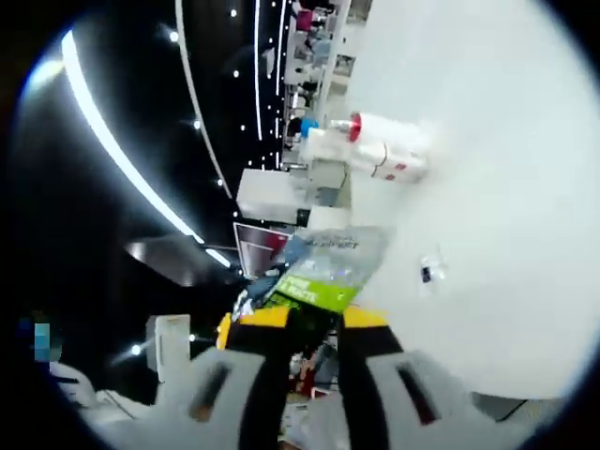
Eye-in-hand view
Prompt: the depth at point x=227, y=193?
[A] 5.9 m
[B] 4.2 m
Response: B

Prompt: Find the depth of point x=244, y=172.
[A] 8.7 m
[B] 2.6 m
[C] 4.7 m
[D] 15.9 m
Response: C

Prompt: camera to point x=270, y=126 distance pls
[A] 8.6 m
[B] 5.0 m
Response: B

Prompt: What's the camera depth reading for point x=154, y=208?
[A] 1.7 m
[B] 0.9 m
Response: A

Prompt: If I'm looking through this camera, how far away is point x=166, y=114?
[A] 2.5 m
[B] 1.2 m
[C] 1.8 m
Response: C

Prompt: How far does the camera sit from point x=317, y=127?
[A] 1.7 m
[B] 2.9 m
Response: B

